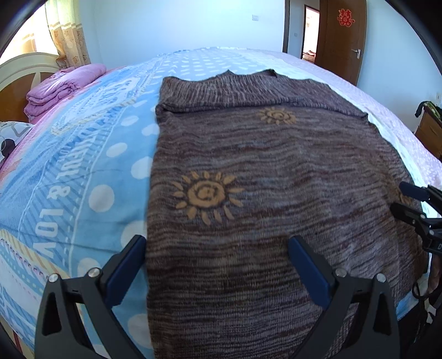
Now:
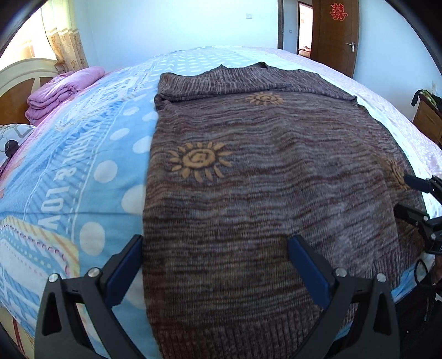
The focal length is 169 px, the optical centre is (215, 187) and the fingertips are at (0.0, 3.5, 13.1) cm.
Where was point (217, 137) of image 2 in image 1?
[226, 165]
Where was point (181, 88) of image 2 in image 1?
[185, 96]
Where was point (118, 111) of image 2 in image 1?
[116, 119]
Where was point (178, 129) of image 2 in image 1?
[182, 151]
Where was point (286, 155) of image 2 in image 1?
[301, 192]
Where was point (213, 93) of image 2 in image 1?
[220, 105]
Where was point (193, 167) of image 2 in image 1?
[200, 206]
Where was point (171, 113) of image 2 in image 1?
[174, 128]
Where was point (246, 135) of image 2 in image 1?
[258, 164]
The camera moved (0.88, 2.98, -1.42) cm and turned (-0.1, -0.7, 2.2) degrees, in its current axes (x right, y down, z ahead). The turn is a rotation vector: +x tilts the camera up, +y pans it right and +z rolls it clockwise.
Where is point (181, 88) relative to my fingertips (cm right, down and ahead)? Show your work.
In image 1: (185, 96)
Lens distortion: too large to triangulate
Depth by eye: about 26.5 cm
Right of the camera: about -6.1 cm
Down from the camera: about -18.0 cm
Offset = (right, down, depth) - fingertips = (-6.1, -18.0, 26.5) - (0.0, 3.5, 13.1) = (-6.1, -21.5, 13.4) cm
Would closing now pinch that exact spot? no
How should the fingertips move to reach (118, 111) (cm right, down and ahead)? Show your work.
In image 1: (116, 119)
Lens distortion: too large to triangulate
Depth by eye: about 24.4 cm
Right of the camera: about -17.3 cm
Down from the camera: about -13.7 cm
Offset = (right, down, depth) - fingertips = (-17.3, -13.7, 24.4) - (0.0, 3.5, 13.1) = (-17.3, -17.2, 11.3) cm
Would closing now pinch that exact spot? no
